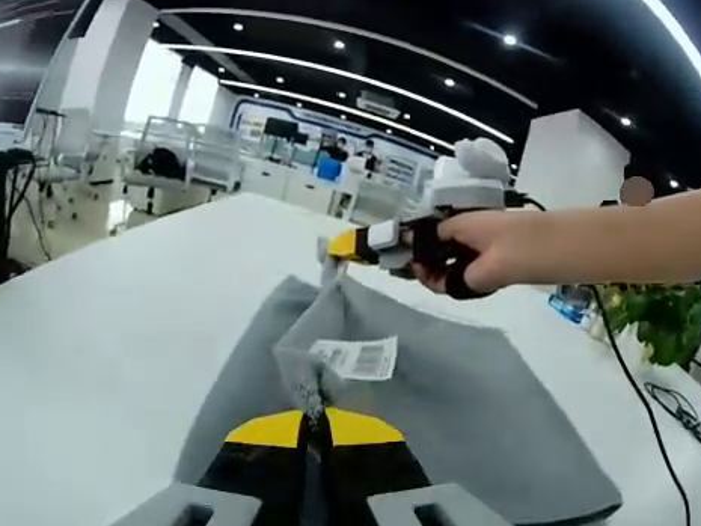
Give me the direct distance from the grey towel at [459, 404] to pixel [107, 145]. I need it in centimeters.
Straight line: 386.3 cm.
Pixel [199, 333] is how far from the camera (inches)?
Estimated at 9.9 in.
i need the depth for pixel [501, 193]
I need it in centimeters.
25.7 cm or so.
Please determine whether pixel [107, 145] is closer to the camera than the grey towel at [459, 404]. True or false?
False
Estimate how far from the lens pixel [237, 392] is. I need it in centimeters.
20.6 cm from the camera.
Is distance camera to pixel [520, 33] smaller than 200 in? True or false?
True
